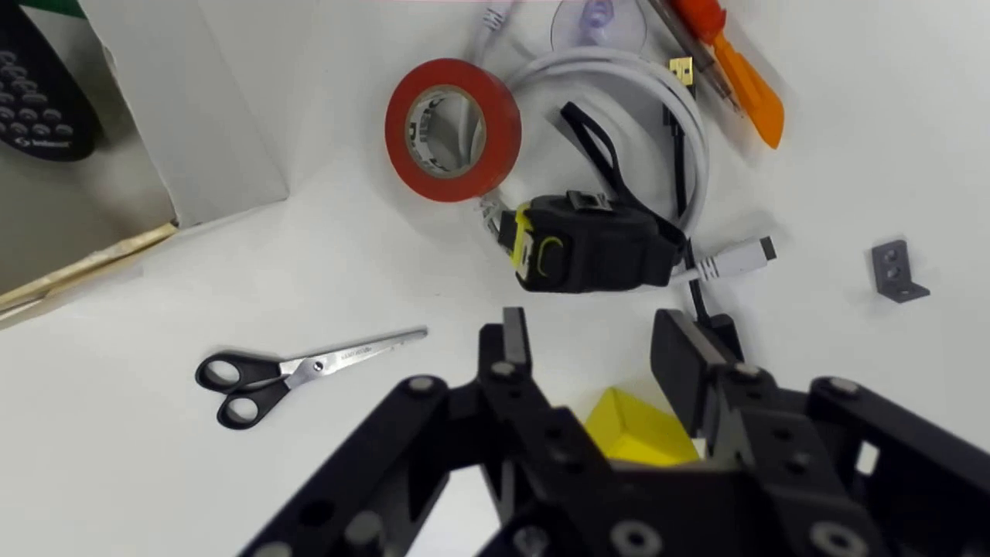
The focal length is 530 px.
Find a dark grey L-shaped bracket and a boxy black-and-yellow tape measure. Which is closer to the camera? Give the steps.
Dark grey L-shaped bracket: pixel (896, 270), depth: about 28.1 cm
Boxy black-and-yellow tape measure: pixel (595, 244), depth: about 21.6 cm
Depths: 21.6 < 28.1
Closer: boxy black-and-yellow tape measure
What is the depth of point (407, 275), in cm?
30.4
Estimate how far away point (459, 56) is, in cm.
26.9
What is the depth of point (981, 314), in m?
0.284
